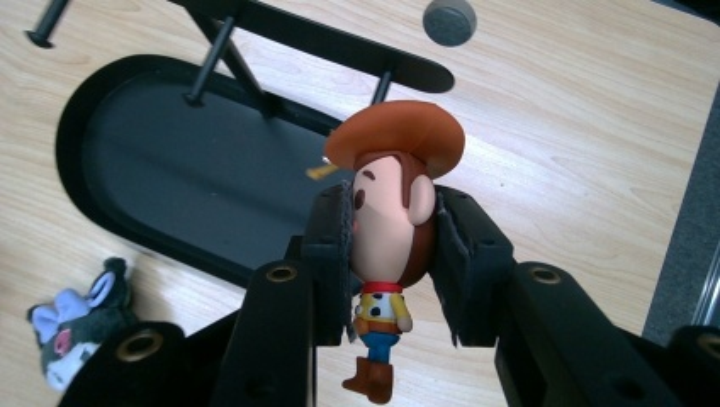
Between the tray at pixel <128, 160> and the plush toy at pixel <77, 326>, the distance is 140 millimeters.
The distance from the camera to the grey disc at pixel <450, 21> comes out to 330 millimeters.
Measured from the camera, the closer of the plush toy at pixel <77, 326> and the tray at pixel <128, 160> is the plush toy.
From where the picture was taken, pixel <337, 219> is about 86 millimeters away.
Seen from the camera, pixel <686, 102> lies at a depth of 333 millimeters.
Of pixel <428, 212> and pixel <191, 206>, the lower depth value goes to pixel <428, 212>.
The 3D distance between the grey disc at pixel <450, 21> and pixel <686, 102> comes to 227 millimeters.
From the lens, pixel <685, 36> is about 338 millimeters away.
